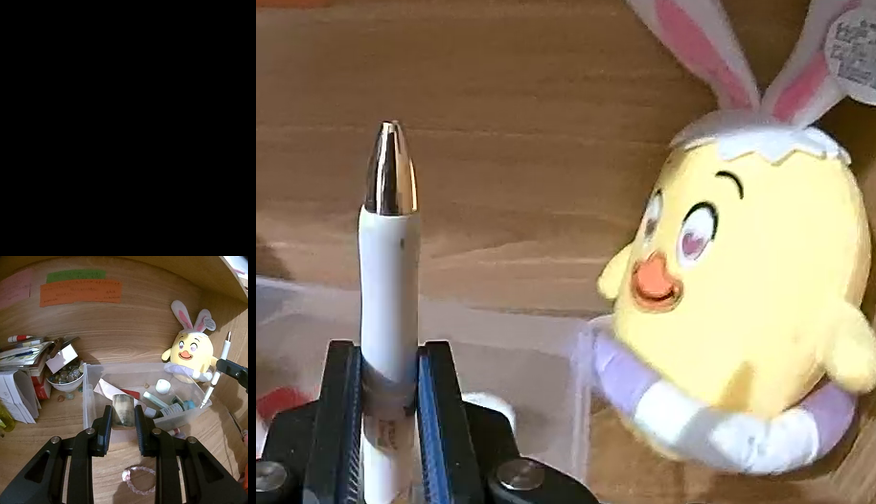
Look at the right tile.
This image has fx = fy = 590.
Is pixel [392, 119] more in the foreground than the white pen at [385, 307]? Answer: No
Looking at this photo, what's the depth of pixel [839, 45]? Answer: Around 0.269 m
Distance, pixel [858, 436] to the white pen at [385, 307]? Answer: Around 0.299 m
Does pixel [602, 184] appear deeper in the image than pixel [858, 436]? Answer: Yes
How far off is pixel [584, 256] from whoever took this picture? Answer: Around 0.410 m
